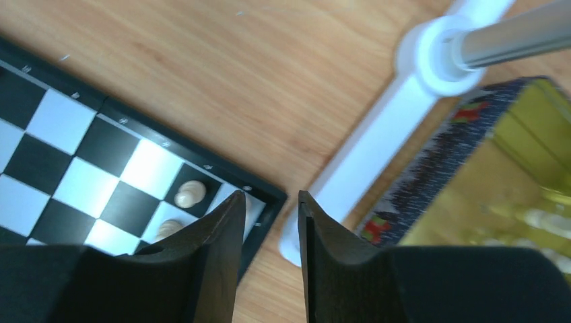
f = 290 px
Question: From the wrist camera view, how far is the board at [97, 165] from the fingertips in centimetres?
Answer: 12.8 centimeters

